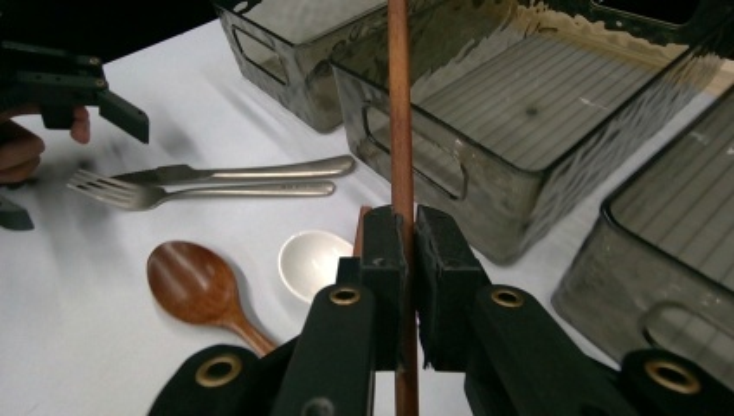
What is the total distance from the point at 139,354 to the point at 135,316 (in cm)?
2.6

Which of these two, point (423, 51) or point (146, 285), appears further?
point (423, 51)

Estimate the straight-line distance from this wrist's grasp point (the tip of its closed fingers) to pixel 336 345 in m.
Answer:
0.06

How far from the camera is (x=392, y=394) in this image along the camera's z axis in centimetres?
17.9

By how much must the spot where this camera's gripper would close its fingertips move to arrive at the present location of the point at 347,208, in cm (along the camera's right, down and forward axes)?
(-2.2, -0.6, 14.4)

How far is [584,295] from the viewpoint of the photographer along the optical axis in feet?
0.54

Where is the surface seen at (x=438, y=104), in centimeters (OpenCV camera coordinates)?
(6.1, -8.7, 31.6)

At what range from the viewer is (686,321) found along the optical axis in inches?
5.14

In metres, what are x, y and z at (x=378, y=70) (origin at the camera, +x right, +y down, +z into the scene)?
(0.008, -0.099, 0.270)

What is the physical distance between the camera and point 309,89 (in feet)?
0.92

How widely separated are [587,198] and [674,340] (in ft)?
0.38

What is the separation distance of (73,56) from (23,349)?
19.9cm

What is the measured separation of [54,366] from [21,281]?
8.1 centimetres

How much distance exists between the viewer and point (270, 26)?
38.4cm

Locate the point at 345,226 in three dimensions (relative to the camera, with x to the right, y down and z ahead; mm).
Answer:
(-14, 12, 247)

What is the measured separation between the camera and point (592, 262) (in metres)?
0.15

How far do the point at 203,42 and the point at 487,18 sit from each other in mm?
331

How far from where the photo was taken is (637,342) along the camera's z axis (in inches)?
6.08

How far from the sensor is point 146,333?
216mm

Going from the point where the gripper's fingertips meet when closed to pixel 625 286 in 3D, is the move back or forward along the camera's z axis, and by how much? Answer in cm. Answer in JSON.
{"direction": "forward", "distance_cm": 3.1}

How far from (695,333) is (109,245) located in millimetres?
324

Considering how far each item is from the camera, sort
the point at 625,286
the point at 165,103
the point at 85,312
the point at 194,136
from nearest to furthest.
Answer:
1. the point at 625,286
2. the point at 85,312
3. the point at 194,136
4. the point at 165,103

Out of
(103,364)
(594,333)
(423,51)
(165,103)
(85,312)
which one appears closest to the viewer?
(594,333)

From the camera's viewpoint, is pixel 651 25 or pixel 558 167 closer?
pixel 558 167

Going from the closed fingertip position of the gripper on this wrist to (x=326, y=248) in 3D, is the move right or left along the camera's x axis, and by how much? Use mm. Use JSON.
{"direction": "left", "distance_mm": 32}

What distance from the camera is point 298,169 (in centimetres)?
28.0

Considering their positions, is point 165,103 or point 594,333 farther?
point 165,103
